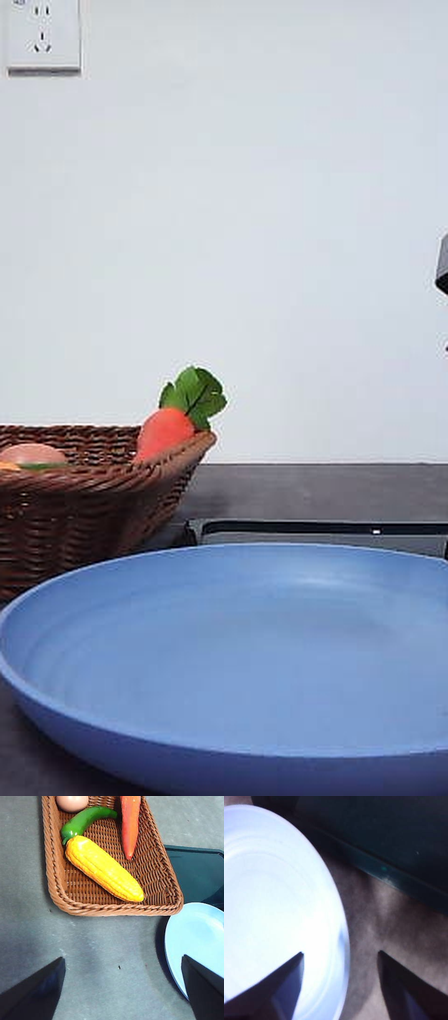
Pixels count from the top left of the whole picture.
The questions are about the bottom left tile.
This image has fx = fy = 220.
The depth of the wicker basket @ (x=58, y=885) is 0.26 meters.
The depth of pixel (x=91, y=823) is 0.40 meters.
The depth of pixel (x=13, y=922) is 0.29 meters.
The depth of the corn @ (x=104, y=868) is 0.32 meters.
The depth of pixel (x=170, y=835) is 0.53 meters.
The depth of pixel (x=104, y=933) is 0.33 meters.
